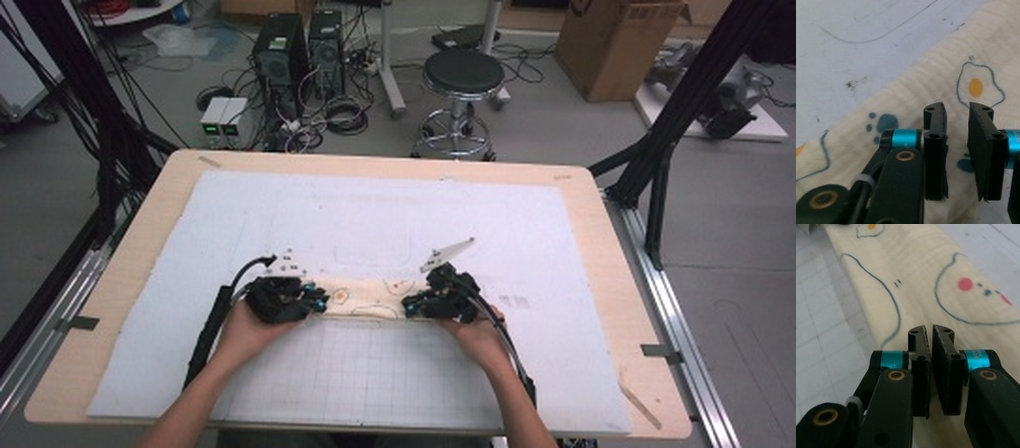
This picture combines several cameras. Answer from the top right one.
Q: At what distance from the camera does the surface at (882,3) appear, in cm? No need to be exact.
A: 17
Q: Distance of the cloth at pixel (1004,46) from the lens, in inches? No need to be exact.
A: 5
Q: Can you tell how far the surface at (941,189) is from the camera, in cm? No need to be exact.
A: 7
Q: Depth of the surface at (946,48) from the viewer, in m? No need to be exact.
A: 0.11
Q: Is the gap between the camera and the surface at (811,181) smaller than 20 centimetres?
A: Yes
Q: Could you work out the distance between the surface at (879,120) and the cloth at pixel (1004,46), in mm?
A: 84
